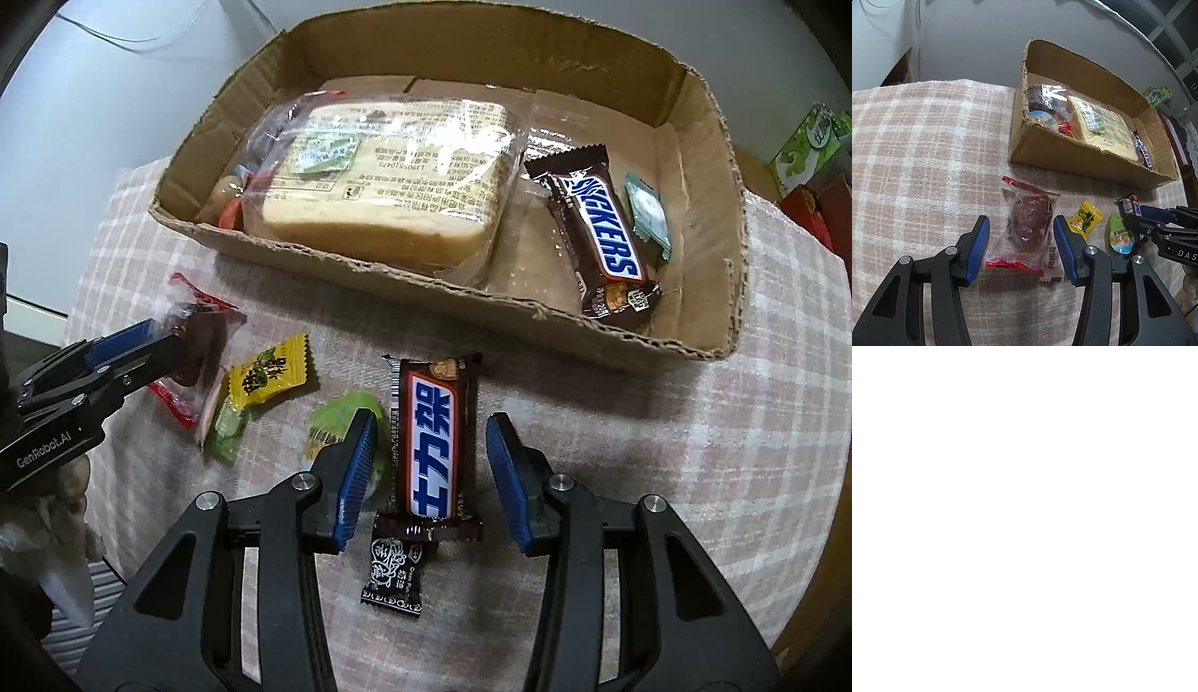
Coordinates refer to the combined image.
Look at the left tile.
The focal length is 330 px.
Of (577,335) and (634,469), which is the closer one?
(577,335)

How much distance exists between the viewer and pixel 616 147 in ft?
0.45

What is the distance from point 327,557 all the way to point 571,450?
0.12m

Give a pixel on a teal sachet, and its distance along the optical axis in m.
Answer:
(648, 213), 0.116 m

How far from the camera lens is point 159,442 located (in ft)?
0.51

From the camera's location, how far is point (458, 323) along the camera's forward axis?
0.14 metres

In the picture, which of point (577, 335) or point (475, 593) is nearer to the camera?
point (577, 335)

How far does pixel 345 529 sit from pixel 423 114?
15.4 cm

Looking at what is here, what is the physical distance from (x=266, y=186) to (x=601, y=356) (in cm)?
16.1

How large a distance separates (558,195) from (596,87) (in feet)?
0.33

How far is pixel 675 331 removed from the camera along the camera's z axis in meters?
0.10

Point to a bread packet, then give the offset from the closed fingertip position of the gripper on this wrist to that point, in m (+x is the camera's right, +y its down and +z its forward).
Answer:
(384, 186), offset (-0.017, -0.090, -0.022)

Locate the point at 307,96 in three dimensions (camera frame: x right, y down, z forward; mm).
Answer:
(-68, -137, 142)

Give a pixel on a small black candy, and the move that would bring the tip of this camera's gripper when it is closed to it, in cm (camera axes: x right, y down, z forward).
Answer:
(395, 570), offset (-1.5, 6.3, -1.6)

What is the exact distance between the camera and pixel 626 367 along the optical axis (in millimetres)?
109

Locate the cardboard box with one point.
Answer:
(480, 309)

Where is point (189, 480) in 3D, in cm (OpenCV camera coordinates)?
(-14.5, 8.8, 14.7)

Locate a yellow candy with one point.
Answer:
[269, 373]

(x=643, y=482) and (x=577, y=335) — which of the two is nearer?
(x=577, y=335)

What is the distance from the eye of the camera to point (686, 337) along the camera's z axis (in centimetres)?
8.7

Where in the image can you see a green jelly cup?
(341,420)

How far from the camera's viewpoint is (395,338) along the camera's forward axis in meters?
0.14

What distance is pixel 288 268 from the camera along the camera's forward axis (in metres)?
0.14
